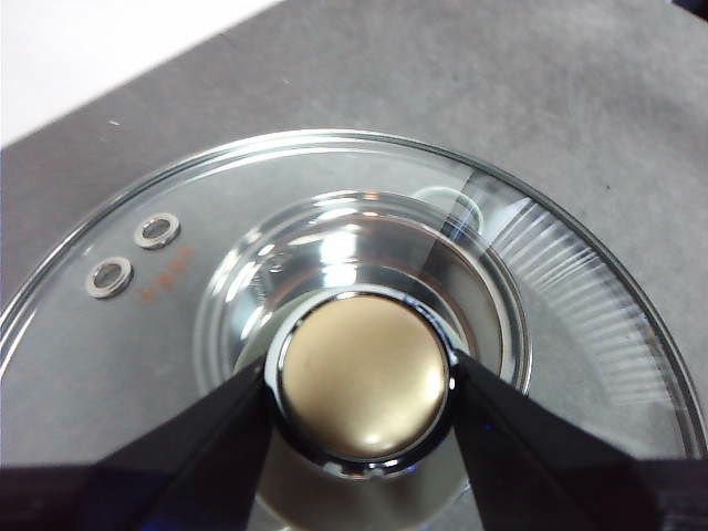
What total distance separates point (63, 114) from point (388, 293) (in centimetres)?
66.2

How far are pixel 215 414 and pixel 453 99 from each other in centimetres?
64.0

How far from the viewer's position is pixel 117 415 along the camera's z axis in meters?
0.448

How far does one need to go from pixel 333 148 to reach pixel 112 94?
55.0cm

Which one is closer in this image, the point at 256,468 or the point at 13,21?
the point at 256,468

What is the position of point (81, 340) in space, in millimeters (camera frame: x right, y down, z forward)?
(-268, 71, 482)

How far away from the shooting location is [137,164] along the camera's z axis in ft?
1.962

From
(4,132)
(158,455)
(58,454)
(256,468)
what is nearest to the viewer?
(158,455)

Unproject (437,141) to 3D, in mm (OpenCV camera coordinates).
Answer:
(94, -157, 630)

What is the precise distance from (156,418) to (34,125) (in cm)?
40.2

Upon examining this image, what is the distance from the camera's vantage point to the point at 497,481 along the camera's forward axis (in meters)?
0.092

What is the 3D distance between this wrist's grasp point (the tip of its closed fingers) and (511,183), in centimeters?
13.0

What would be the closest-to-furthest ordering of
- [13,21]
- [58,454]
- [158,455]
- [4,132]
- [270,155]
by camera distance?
[158,455], [270,155], [58,454], [13,21], [4,132]

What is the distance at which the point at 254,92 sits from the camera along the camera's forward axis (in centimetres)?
66.2

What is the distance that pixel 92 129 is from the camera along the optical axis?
62.3cm

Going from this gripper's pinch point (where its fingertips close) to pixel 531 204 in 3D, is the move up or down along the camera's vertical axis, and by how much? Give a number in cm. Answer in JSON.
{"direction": "up", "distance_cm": 5.5}

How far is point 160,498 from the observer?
0.222 ft

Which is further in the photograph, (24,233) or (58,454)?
(24,233)

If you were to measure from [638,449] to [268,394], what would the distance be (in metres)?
0.456

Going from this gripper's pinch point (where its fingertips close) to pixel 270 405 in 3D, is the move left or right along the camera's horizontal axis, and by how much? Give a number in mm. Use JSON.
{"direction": "left", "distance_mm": 20}

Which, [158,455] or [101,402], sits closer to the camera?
[158,455]

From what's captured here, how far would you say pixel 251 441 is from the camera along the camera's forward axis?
0.103 m

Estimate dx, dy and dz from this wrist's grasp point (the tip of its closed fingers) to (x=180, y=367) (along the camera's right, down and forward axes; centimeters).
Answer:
(-16.8, 6.8, 33.5)

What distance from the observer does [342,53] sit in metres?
0.704

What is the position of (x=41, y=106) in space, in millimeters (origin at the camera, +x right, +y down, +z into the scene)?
(-378, -188, 595)

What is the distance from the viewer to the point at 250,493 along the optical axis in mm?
103

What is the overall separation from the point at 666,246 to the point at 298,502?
579 millimetres
